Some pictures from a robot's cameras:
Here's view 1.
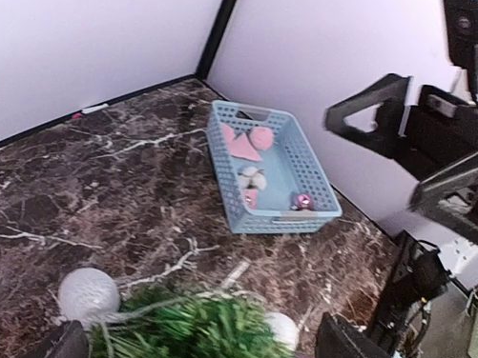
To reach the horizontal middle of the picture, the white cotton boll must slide right.
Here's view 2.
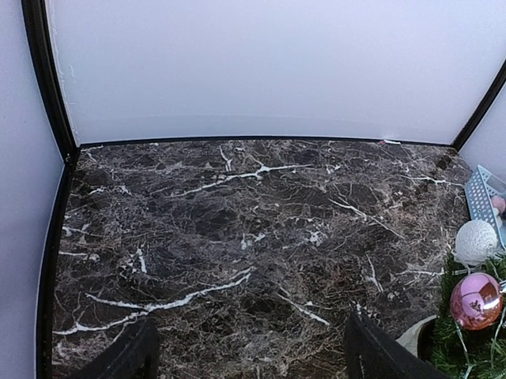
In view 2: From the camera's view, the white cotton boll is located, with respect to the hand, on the right.
